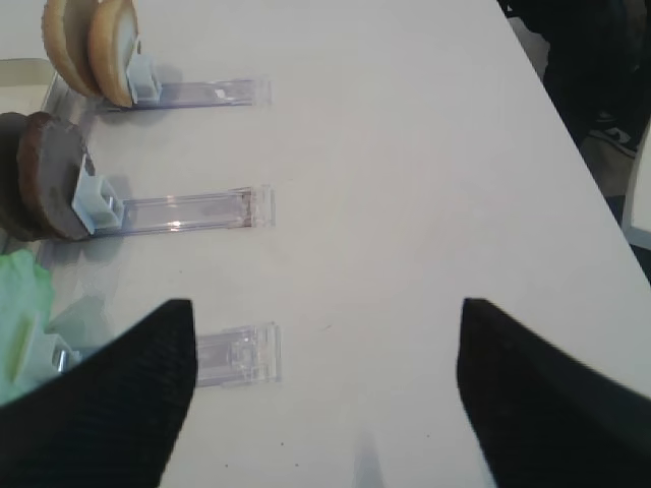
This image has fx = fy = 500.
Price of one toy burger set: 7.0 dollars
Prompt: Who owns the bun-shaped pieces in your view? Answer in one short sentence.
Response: I can't tell from the photo who owns them.

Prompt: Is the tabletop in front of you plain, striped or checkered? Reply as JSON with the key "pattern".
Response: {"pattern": "plain"}

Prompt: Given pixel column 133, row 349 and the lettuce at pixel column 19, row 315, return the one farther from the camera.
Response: lettuce at pixel column 19, row 315

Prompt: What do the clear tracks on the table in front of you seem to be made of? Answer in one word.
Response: Plastic

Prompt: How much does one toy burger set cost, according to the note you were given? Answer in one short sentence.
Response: One toy burger set costs 7.0 dollars.

